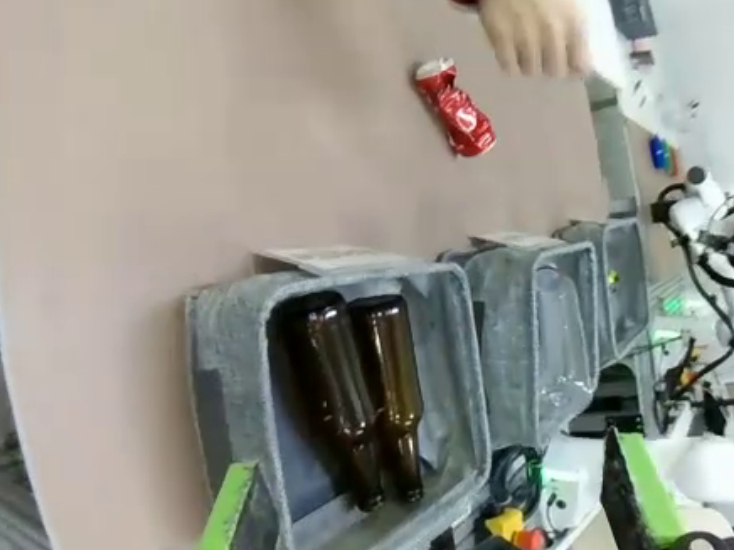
### Of the spot at pixel column 135, row 264 and the spot at pixel column 388, row 103, which has the smaller depth?
spot at pixel column 135, row 264

### If you stretched a string from the spot at pixel column 596, row 308 straight to the spot at pixel column 655, row 537, how long would it be? I need it in inches.
35.1

### Report the depth difference of the spot at pixel column 574, row 227 with respect to the spot at pixel column 32, row 431. I need it in inches.
26.6

### From this vantage point, how far off is the spot at pixel column 596, row 308? I need it in inches.
36.5

### Assess if the spot at pixel column 249, row 374 is at a larger distance from the camera than the spot at pixel column 655, row 537.
yes

### Determine the distance from the spot at pixel column 249, row 374 to the spot at pixel column 574, row 227. I need it in inches.
30.1

